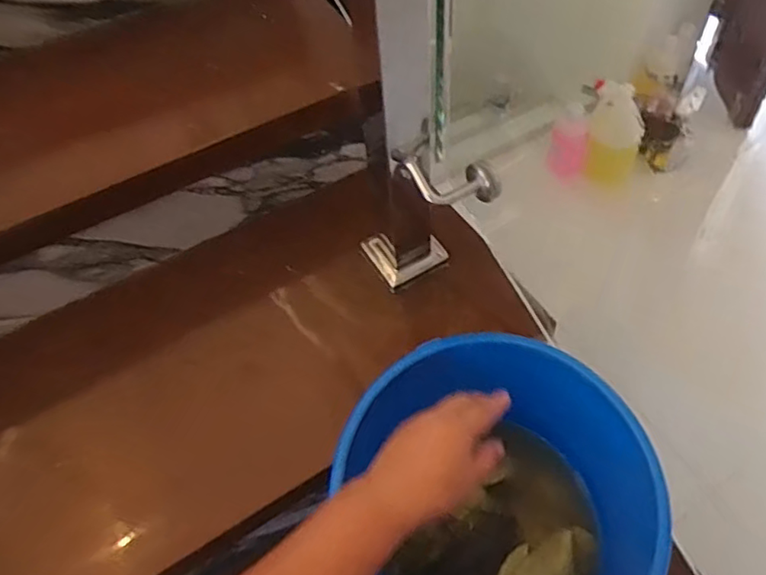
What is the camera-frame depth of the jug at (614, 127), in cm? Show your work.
Opposite edges: (619, 82), (609, 187)
Real size across the view ≈ 30.0 cm
Apparent size = sqrt((619 - 609)^2 + (187 - 82)^2) = 105 px
Focal length ≈ 610 px
Depth = focal length * real size / apparent size = 610 * 30.0 / 105 = 174.3 cm
